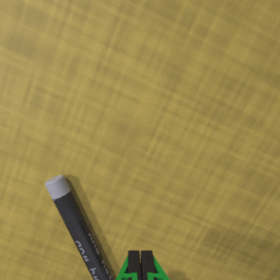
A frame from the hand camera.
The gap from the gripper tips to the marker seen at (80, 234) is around sixty-four millimetres.
